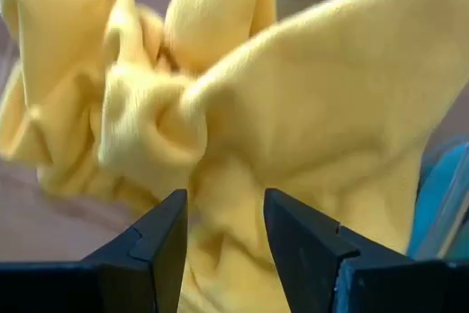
(1) Are the gripper and the crumpled yellow cloth at [251, 132] aligned to within 4.4 centimeters? Yes or no?
Solution: yes
(2) Tool tip moves 7 centimeters along its heading. Still short of the crumpled yellow cloth at [251, 132] afterwards? Yes or no?
Solution: no
